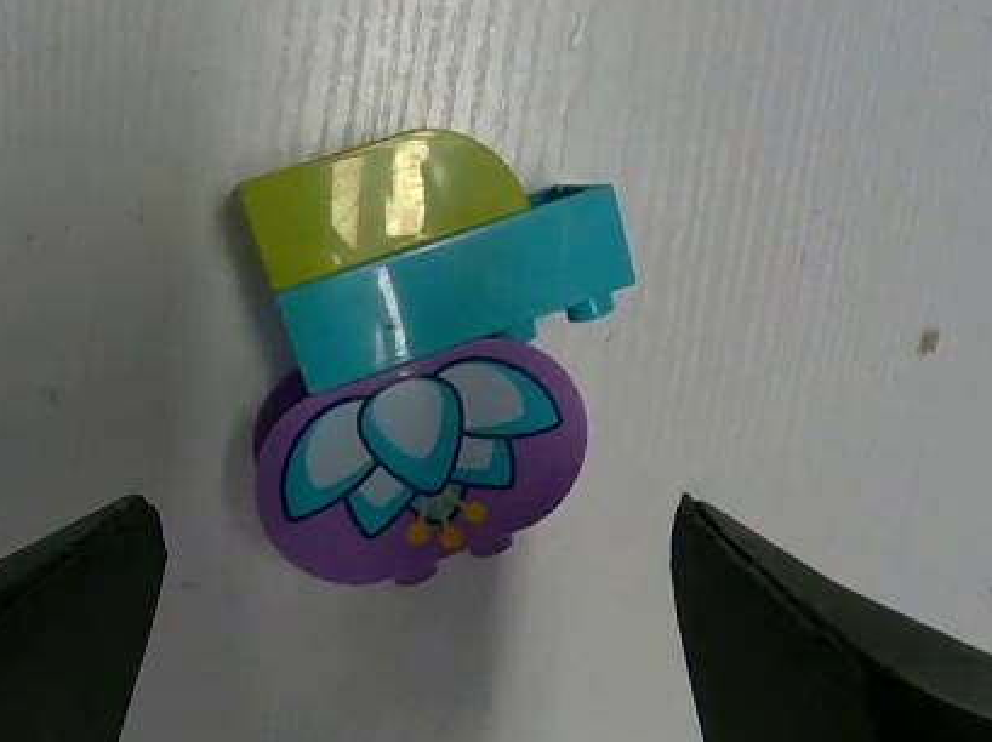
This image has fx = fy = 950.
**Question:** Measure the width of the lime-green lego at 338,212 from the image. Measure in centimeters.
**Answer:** 1.8

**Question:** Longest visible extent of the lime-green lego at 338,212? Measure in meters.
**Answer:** 0.044

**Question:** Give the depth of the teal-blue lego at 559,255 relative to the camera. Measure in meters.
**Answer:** 0.172

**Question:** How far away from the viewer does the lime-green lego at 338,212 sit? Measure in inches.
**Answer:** 6.4

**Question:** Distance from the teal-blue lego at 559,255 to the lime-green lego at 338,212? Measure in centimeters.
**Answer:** 4.0

